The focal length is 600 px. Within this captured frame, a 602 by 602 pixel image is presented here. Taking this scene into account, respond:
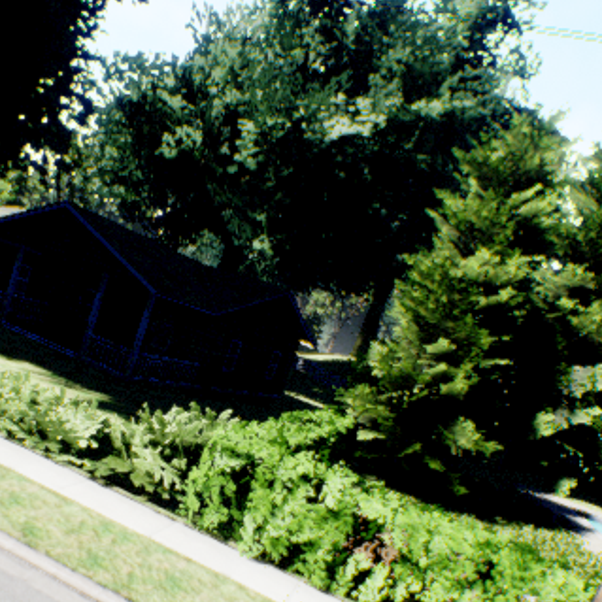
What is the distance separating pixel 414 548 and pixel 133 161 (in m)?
35.4

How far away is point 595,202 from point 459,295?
82.1 ft

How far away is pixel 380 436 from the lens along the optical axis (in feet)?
63.1

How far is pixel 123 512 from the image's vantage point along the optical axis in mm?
8926

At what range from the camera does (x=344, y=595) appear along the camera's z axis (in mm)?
9265

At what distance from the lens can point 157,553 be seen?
7.86 meters

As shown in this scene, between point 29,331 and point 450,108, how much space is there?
25.1m

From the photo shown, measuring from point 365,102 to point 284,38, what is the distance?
8.26m

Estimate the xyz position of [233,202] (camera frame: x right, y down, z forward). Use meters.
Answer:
(-4.47, -5.75, 39.27)

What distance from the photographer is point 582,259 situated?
39911mm

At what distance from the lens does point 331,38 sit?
39.5 meters

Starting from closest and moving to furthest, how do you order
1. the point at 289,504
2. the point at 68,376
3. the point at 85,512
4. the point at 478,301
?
1. the point at 85,512
2. the point at 289,504
3. the point at 68,376
4. the point at 478,301

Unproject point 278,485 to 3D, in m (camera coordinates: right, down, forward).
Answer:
(-0.35, 2.92, 9.19)

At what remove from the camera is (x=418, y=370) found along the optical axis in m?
20.2

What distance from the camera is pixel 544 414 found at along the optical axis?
123 ft

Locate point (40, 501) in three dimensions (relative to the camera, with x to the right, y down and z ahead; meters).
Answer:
(-3.85, 2.95, 8.11)

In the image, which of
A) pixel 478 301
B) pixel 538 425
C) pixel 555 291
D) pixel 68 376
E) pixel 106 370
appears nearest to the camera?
pixel 68 376

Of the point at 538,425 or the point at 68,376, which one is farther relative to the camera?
the point at 538,425

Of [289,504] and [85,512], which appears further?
[289,504]

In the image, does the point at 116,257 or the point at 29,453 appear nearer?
the point at 29,453

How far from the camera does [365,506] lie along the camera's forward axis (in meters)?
9.01

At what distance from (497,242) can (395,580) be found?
12590mm

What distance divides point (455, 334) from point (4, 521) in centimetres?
1522
